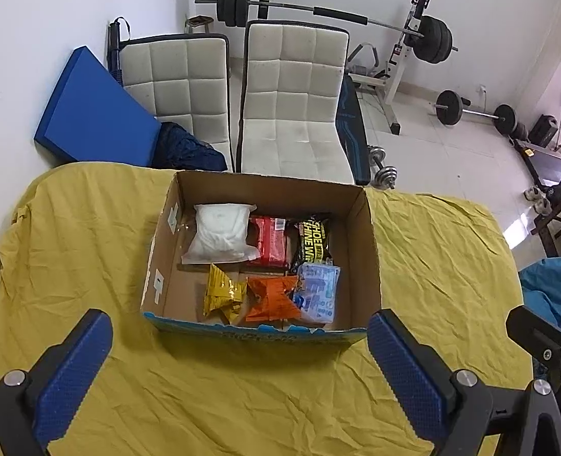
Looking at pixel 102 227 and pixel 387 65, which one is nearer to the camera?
pixel 102 227

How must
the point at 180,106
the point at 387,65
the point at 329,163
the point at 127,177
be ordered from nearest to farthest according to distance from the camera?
the point at 127,177, the point at 180,106, the point at 329,163, the point at 387,65

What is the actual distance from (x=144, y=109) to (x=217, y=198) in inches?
21.57

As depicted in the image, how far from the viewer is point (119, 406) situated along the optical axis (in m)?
0.37

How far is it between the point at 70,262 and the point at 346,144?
1472mm

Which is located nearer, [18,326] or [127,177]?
[18,326]

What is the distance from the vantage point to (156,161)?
92.7cm

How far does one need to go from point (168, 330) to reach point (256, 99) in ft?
3.18

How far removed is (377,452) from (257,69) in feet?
3.83

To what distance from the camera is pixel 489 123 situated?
2441 mm

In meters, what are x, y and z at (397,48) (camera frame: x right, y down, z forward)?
(0.851, -1.210, 1.801)

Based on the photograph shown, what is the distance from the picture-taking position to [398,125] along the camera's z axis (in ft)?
6.46

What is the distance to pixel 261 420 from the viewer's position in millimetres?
405

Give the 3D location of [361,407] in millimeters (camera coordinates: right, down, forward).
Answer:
(139, 287, 436)

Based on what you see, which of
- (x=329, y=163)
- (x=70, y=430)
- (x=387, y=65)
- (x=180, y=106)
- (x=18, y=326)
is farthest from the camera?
(x=387, y=65)

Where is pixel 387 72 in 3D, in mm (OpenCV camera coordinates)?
(830, -1133, 2045)

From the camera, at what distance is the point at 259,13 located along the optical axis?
60.38 inches

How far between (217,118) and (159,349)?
836 millimetres

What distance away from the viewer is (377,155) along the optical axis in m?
1.71

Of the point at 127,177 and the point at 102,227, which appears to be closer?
the point at 102,227

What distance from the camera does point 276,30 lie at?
37.16 inches

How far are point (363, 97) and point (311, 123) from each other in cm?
121.7

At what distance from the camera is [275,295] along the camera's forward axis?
1.515ft
